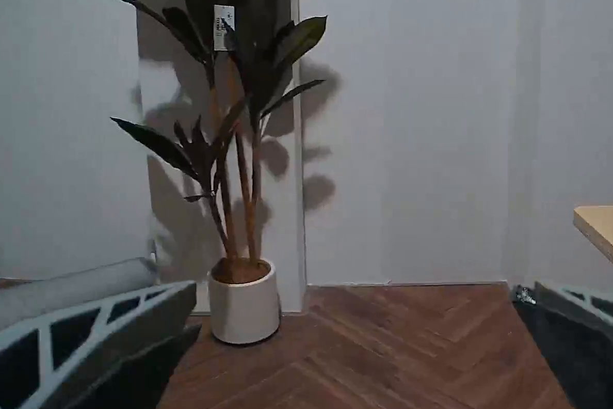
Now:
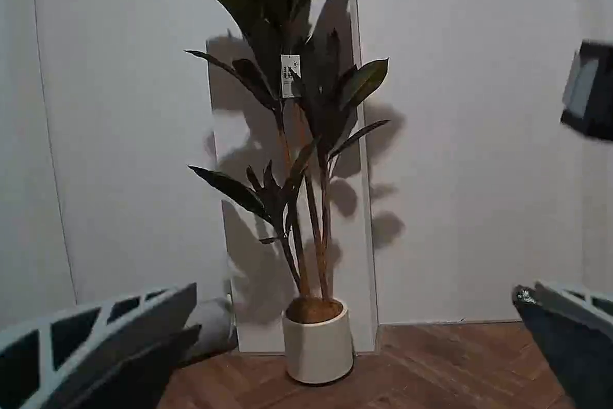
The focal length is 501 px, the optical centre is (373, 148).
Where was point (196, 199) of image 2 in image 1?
[120, 153]
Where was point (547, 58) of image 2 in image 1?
[488, 27]
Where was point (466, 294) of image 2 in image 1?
[395, 258]
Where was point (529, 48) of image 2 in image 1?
[470, 16]
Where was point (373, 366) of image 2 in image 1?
[299, 327]
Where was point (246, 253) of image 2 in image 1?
[171, 211]
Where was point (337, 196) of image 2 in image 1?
[268, 155]
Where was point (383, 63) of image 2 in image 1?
[321, 21]
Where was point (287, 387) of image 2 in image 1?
[211, 347]
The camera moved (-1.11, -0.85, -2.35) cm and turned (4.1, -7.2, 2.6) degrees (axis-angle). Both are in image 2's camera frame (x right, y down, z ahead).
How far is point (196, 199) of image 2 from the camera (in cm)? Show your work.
Same point in image 1: (120, 153)
Lens distortion: too large to triangulate
Depth by eye ≈ 191.8 cm
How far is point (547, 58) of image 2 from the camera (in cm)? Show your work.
Same point in image 1: (488, 27)
Lens distortion: small
With the camera's turn undone = (488, 27) rotated by (-4.1, 7.2, -2.6) degrees = (549, 54)
Shift in y = 54 - 58 = -4 px, too small to triangulate
Depth by eye ≈ 175.1 cm
